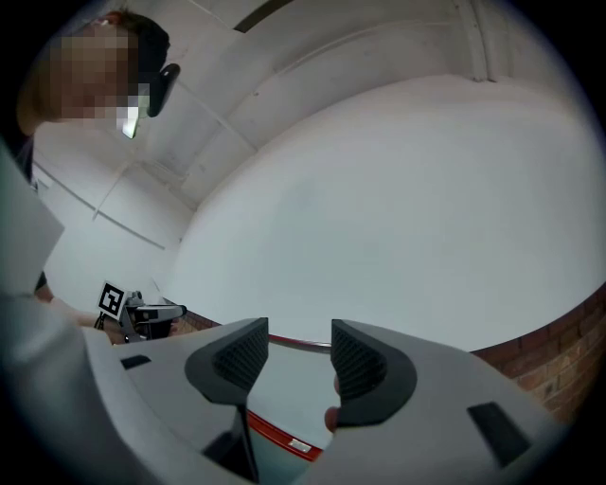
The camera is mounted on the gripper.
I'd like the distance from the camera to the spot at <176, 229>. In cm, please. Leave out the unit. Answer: 194.9
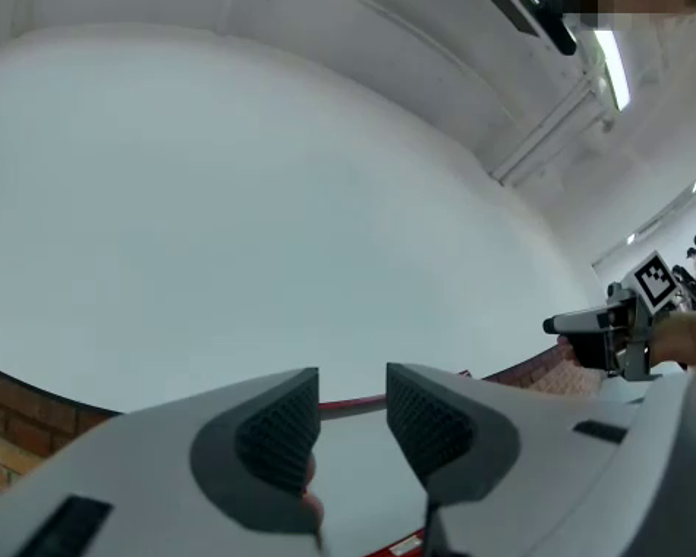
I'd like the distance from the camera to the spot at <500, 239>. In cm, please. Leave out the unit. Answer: 97.9
